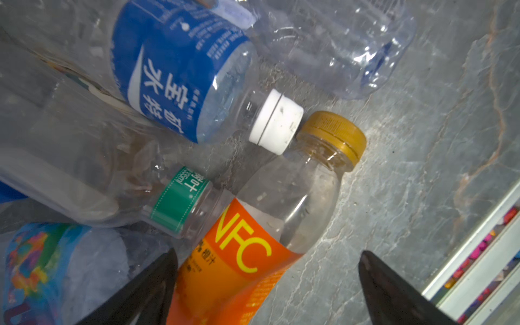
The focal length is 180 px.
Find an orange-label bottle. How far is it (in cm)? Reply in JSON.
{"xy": [231, 271], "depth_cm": 8.0}
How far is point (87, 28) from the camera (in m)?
0.084
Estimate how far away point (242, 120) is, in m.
0.100
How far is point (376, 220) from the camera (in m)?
0.147
